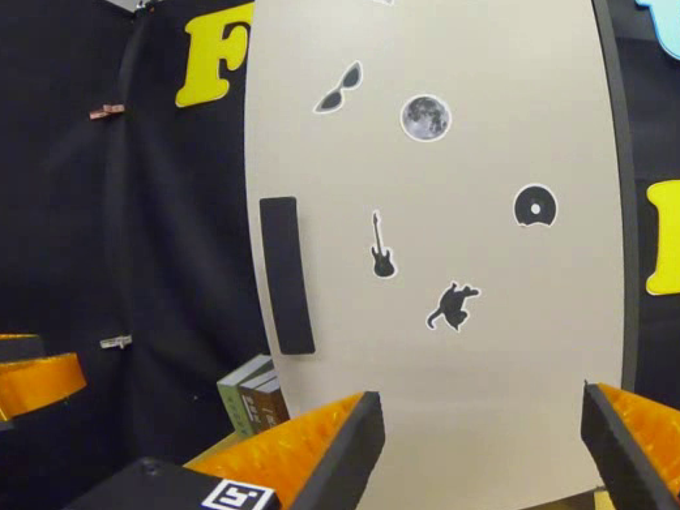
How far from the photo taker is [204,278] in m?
0.97

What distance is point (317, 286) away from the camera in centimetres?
33.3

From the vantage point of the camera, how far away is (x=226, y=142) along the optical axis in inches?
35.41

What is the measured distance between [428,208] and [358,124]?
9.3 centimetres

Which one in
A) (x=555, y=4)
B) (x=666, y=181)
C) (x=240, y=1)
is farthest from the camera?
(x=240, y=1)

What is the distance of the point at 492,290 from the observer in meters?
0.33

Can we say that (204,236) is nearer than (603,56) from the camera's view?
No

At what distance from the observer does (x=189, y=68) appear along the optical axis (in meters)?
0.91

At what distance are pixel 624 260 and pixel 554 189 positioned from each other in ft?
0.34

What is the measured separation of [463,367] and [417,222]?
0.482 ft

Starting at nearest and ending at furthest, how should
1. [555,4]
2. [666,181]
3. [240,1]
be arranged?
[555,4]
[666,181]
[240,1]

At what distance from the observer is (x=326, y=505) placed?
88 millimetres

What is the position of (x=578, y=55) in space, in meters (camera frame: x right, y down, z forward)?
(0.203, -0.203, 0.286)

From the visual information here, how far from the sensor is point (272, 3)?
0.30 meters

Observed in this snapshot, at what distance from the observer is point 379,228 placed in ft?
1.06

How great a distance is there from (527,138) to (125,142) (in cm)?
99.1

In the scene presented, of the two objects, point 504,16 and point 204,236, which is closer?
point 504,16

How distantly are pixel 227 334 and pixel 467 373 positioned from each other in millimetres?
763

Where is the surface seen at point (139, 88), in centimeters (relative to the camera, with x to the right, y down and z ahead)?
(-56.4, -45.0, 93.4)

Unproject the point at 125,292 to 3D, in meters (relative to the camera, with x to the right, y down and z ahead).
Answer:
(-0.575, 0.126, 1.004)

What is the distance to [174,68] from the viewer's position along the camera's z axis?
36.45 inches

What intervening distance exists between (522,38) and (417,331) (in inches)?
11.88

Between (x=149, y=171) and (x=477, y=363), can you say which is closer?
(x=477, y=363)
